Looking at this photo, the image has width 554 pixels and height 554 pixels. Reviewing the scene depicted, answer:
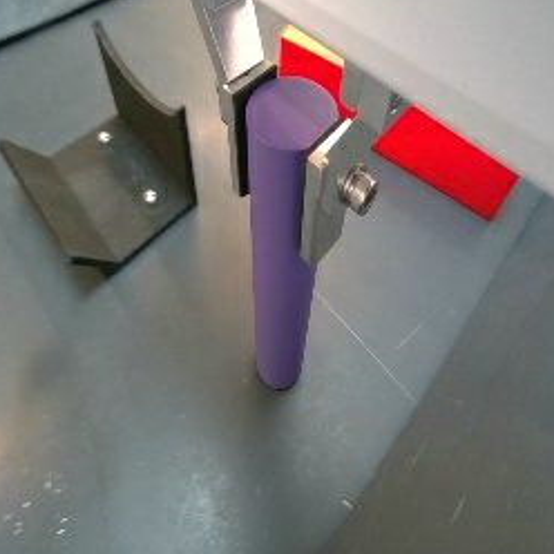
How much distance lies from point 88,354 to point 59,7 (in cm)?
35.3

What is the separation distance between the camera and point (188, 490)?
0.681 feet

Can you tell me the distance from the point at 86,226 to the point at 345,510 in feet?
0.788

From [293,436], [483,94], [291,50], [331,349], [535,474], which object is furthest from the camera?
[291,50]

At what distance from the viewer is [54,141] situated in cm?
32.5

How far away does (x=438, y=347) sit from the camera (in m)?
0.258

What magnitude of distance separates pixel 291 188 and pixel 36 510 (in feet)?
0.667

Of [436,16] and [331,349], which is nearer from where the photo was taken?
[436,16]

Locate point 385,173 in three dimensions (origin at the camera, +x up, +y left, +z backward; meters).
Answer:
(0.074, -0.102, -0.331)

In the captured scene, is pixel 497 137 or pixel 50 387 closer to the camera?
pixel 497 137

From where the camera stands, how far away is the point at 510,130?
0.201 ft

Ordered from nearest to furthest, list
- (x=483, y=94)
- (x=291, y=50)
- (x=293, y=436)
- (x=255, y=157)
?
1. (x=483, y=94)
2. (x=255, y=157)
3. (x=293, y=436)
4. (x=291, y=50)

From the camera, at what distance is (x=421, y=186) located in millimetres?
326

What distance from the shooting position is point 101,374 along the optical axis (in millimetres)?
234

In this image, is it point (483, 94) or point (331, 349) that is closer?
point (483, 94)

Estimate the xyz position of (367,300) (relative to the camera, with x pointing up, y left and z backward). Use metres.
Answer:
(-0.014, -0.070, -0.271)

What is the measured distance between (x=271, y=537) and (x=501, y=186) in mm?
269

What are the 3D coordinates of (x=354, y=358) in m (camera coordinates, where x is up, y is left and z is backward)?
(-0.044, -0.055, -0.250)

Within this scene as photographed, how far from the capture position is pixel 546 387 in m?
0.190

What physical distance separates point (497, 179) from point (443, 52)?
27.3cm

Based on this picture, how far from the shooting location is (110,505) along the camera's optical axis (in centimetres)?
20.1

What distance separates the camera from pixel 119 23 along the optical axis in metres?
0.416

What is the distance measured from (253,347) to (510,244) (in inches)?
9.14
